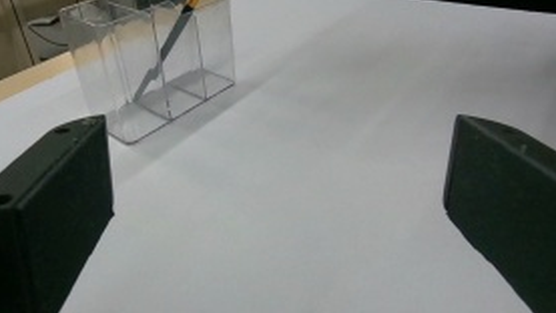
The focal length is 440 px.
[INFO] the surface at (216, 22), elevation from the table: 6.9 cm
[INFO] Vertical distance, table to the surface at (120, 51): 7.8 cm
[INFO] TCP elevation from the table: 13.1 cm
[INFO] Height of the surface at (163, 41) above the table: 7.3 cm
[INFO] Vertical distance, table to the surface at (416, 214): 0.0 cm
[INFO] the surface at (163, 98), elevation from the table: 2.6 cm
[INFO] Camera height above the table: 19.7 cm
